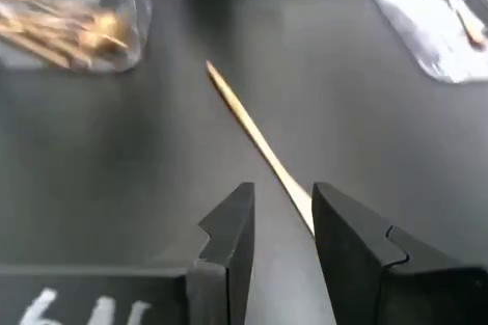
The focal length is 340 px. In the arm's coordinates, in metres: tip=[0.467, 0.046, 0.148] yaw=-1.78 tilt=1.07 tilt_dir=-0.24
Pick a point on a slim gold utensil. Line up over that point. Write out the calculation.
Slim gold utensil: pixel (300, 196)
Spot straight below the gripper: (259, 311)
Offset right in the image ≈ 0.034 m
Offset up in the image ≈ 0.086 m
Image right, in the arm's axes = (cos(yaw), sin(yaw)) = (cos(-1.78), sin(-1.78)) = (-0.208, -0.978)
Image up, in the arm's axes = (-sin(yaw), cos(yaw)) = (0.978, -0.208)
Move = offset right × image right + offset up × image up = 0.034 × (-0.208, -0.978) + 0.086 × (0.978, -0.208) = (0.077, -0.051) m
Target = tip + move = (0.467, 0.046) + (0.077, -0.051) = (0.544, -0.005) m
Length of the move = √(0.077² + (-0.051)²) = 0.092 m
Lined up before moving (within 0.02 m)? 0.092 ≥ 0.02, so no
